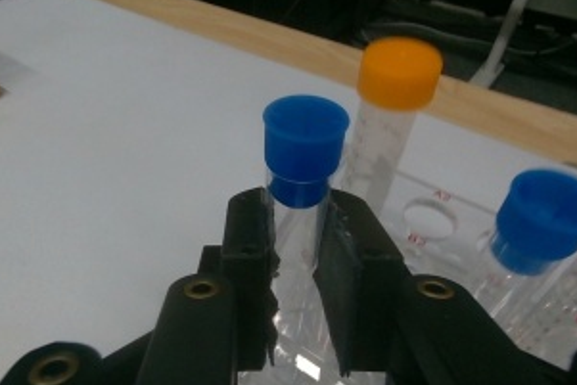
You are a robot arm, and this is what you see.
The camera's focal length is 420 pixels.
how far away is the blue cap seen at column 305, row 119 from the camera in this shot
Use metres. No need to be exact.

0.07 m

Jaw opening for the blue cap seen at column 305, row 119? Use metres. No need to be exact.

0.01 m

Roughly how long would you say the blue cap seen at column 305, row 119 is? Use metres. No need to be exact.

0.02 m

